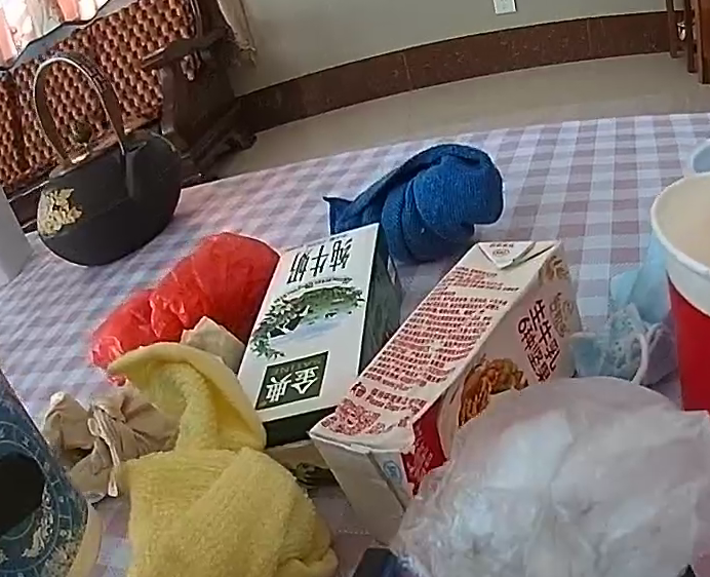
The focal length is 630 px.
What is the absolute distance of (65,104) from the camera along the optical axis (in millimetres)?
2568

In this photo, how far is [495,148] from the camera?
18.36 inches

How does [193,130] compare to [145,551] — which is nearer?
[145,551]

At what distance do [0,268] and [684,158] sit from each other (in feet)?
2.23

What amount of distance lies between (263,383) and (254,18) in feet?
8.71

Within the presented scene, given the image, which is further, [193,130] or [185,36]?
[185,36]

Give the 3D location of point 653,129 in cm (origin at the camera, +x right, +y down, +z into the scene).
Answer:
(21.2, -12.6, 42.2)

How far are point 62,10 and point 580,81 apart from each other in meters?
2.32

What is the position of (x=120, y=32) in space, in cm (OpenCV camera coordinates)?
(-106.0, -111.5, 244.5)

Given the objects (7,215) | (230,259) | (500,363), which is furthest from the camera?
(7,215)

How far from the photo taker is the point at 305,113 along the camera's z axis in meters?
2.75

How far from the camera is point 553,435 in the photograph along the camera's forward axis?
0.320ft

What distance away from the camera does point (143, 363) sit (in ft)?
0.71

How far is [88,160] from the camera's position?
50.8cm

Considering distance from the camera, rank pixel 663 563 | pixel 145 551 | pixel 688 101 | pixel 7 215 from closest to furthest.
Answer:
1. pixel 663 563
2. pixel 145 551
3. pixel 7 215
4. pixel 688 101

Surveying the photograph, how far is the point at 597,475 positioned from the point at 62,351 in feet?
1.40

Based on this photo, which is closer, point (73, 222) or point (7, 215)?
point (73, 222)

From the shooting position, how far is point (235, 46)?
2.56 metres

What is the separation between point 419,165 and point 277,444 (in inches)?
7.05

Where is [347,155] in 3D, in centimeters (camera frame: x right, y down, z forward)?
(-1.0, -12.0, 56.5)

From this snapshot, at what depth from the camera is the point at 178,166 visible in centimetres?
55.9

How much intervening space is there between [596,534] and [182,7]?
8.847 ft

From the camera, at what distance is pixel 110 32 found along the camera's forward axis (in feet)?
8.04
